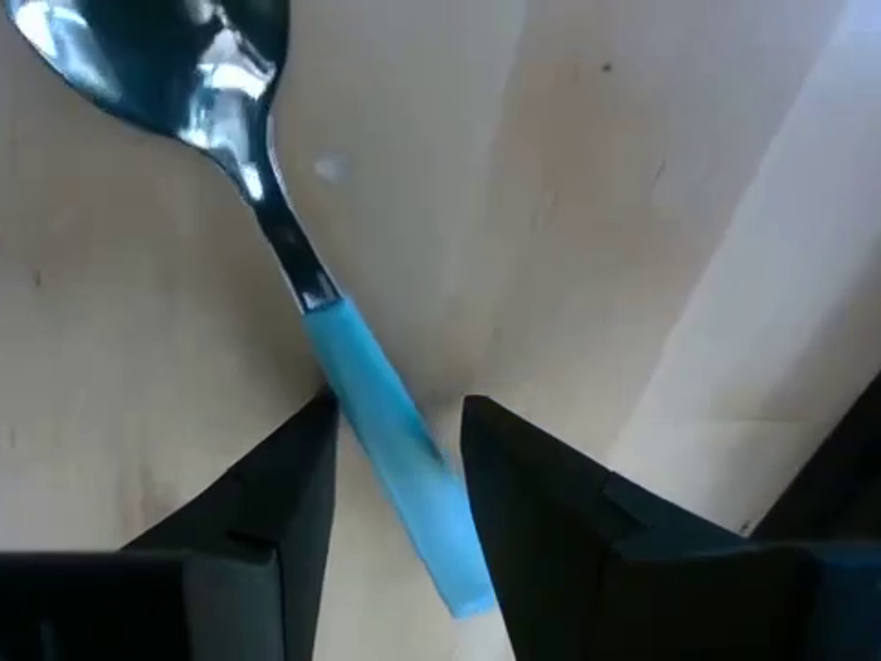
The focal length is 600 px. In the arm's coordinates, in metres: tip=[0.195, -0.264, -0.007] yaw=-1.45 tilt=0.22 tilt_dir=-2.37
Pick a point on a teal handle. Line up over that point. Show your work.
Teal handle: at (424, 489)
Spot straight below the gripper: (412, 429)
Gap right in the image ≈ 0.002 m
Gap up in the image ≈ -0.009 m
Image right, in the arm's axes = (cos(yaw), sin(yaw)) = (cos(-1.45), sin(-1.45)) = (0.121, -0.993)
Image up, in the arm's axes = (-sin(yaw), cos(yaw)) = (0.993, 0.121)
Move = gap right × image right + gap up × image up = 0.002 × (0.121, -0.993) + (-0.009) × (0.993, 0.121) = (-0.009, -0.003) m
New position = tip + move = (0.195, -0.264) + (-0.009, -0.003) = (0.186, -0.267) m
Length of the move = √((-0.009)² + (-0.003)²) = 0.009 m
Lined up before moving (within 0.02 m)? 0.009 < 0.02, so yes
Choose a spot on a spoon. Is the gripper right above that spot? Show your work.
Spoon: at (171, 61)
Spot straight below the gripper: (412, 429)
Gap right in the image ≈ -0.034 m
Gap up in the image ≈ 0.063 m
Image right, in the arm's axes = (cos(yaw), sin(yaw)) = (cos(-1.45), sin(-1.45)) = (0.121, -0.993)
Image up, in the arm's axes = (-sin(yaw), cos(yaw)) = (0.993, 0.121)
Move = gap right × image right + gap up × image up = -0.034 × (0.121, -0.993) + 0.063 × (0.993, 0.121) = (0.058, 0.041) m
New position = tip + move = (0.195, -0.264) + (0.058, 0.041) = (0.253, -0.223) m
Length of the move = √(0.058² + 0.041²) = 0.071 m
Lined up (within 0.02 m)? 0.071 ≥ 0.02, so no
